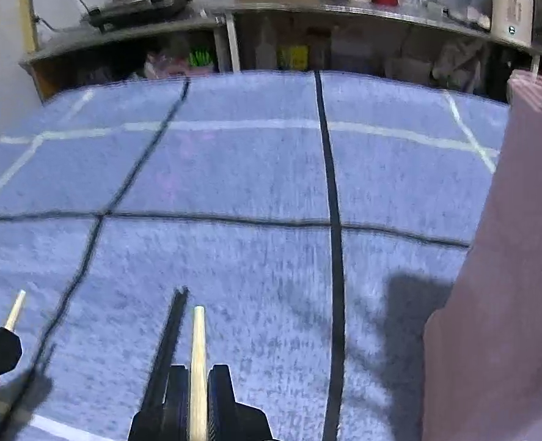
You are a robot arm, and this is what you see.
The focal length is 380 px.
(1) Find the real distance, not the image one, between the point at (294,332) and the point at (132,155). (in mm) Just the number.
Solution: 235
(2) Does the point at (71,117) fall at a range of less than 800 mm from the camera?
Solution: Yes
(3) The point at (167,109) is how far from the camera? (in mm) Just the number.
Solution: 409
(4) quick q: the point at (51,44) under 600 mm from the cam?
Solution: No
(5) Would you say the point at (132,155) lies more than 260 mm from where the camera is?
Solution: Yes
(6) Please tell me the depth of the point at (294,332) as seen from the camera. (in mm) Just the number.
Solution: 187
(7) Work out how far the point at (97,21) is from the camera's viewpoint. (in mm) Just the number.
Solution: 1021
